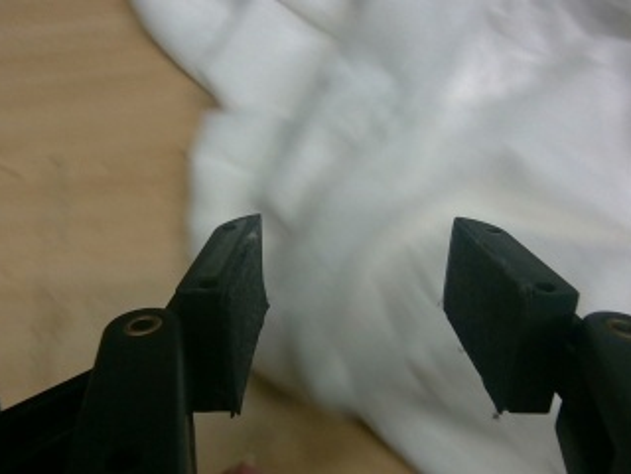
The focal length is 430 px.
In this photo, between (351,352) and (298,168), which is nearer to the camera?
(351,352)

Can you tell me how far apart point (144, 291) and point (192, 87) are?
0.397ft

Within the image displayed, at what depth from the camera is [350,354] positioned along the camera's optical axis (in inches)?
6.44

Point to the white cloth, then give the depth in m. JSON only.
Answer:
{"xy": [491, 149], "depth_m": 0.216}

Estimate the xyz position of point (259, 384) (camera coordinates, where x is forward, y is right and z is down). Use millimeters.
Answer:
(157, -21, 54)

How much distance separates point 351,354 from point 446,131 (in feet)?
0.41

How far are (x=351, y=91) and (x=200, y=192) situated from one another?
99 mm

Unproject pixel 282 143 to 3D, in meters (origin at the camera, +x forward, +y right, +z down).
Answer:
(0.212, -0.016, -0.046)

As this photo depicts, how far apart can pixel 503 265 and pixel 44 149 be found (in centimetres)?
21.8

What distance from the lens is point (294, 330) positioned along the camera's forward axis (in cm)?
16.6

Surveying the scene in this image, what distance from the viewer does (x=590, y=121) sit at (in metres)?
0.23

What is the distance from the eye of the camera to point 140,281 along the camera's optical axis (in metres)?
0.18

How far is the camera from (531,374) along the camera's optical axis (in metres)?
0.08

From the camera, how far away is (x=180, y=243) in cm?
18.6

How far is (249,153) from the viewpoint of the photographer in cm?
20.8

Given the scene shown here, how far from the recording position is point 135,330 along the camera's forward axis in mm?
69

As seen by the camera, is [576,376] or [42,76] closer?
[576,376]

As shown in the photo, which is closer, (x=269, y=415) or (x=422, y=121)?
(x=269, y=415)
